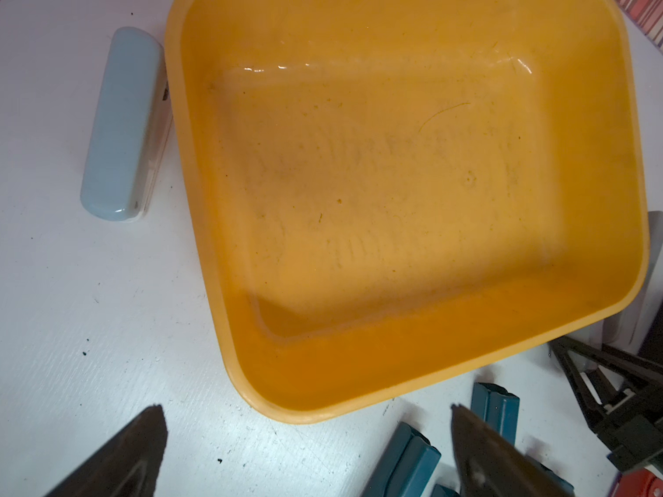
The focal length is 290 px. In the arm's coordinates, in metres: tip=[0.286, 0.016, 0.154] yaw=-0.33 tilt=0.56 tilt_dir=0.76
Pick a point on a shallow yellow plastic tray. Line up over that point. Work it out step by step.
Shallow yellow plastic tray: pixel (411, 145)
Spot straight below the gripper: (252, 331)
Error right in the picture ~ 0.141 m
Error up in the picture ~ 0.149 m
Picture right, in the arm's axes = (cos(yaw), sin(yaw)) = (cos(-0.33), sin(-0.33)) = (0.946, -0.324)
Picture up, in the arm's axes = (-sin(yaw), cos(yaw)) = (0.324, 0.946)
Move = error right * picture right + error up * picture up = 0.141 * (0.946, -0.324) + 0.149 * (0.324, 0.946) = (0.182, 0.095) m
New position = tip + move = (0.286, 0.016) + (0.182, 0.095) = (0.468, 0.111) m
Distance to move = sqrt(0.182**2 + 0.095**2) = 0.205 m
Lined up before the move (within 0.02 m)? 0.205 >= 0.02, so no
